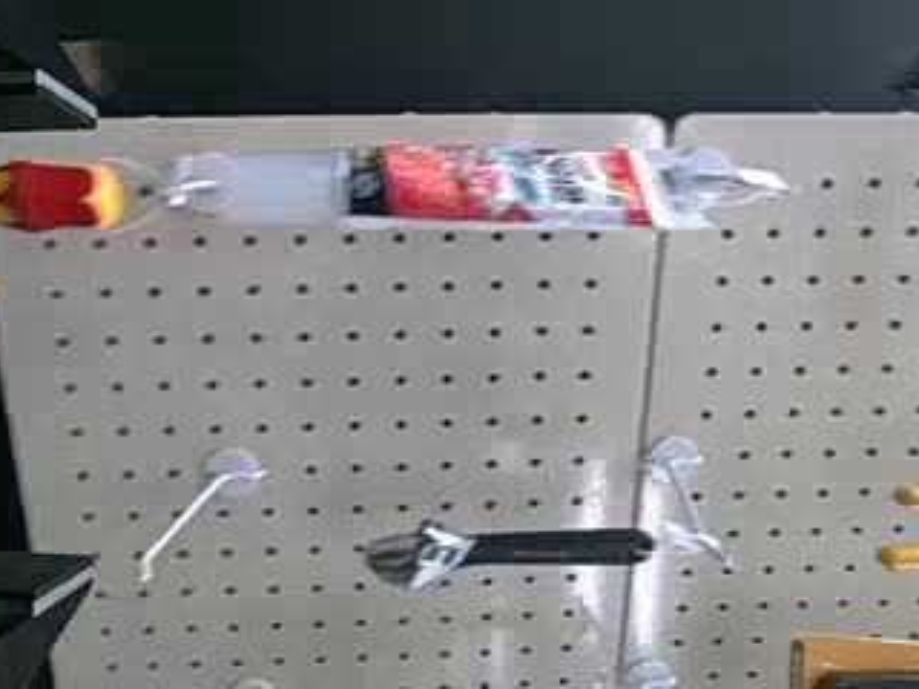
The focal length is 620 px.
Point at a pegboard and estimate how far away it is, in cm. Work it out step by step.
Location: (414, 363)
Endpoints: (18, 453), (636, 453)
Apparent size = 636 - 18 = 618 px
Actual size ≈ 39.5 cm
Distance = focal length × actual size / apparent size = 620 × 39.5 / 618 = 39.6 cm
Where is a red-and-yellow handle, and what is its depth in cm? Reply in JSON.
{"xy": [35, 196], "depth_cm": 25.7}
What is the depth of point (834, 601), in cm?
43.8
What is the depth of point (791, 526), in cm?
42.3
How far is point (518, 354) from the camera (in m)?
0.387
